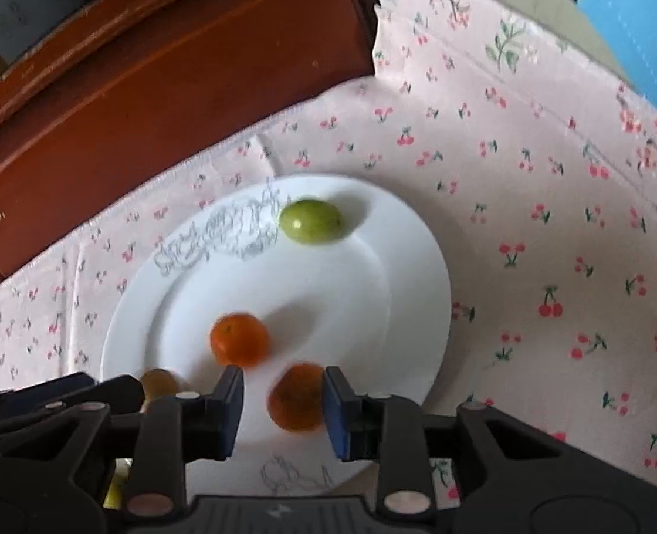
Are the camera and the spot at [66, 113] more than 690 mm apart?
Nope.
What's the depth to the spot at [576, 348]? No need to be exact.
172 mm.
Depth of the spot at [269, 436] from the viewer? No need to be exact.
190 mm.
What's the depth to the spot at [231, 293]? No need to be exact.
256 mm.
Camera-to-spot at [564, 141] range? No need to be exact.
191 mm.
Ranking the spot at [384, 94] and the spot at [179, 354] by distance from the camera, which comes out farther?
The spot at [384, 94].
